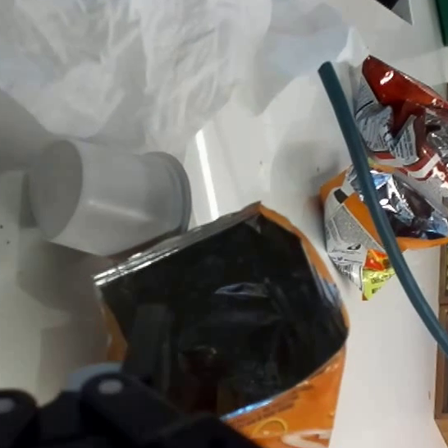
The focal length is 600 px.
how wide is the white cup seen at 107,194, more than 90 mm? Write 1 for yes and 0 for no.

0

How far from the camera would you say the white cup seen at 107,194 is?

The white cup seen at 107,194 appears at a camera distance of 20.5 cm.

